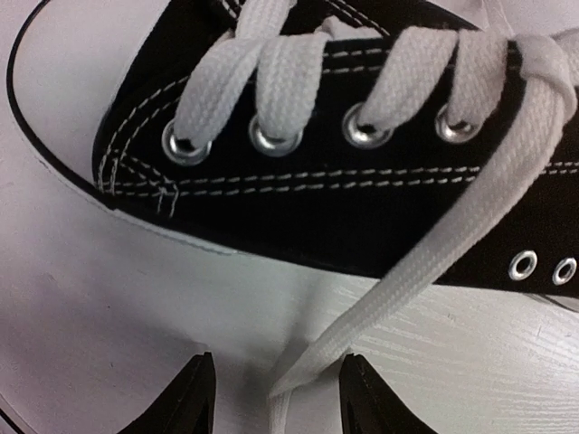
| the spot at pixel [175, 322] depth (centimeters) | 9.5 |
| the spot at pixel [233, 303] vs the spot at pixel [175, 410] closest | spot at pixel [175, 410] |
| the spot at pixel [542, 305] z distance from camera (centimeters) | 9.5 |
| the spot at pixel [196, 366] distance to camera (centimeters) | 8.1 |
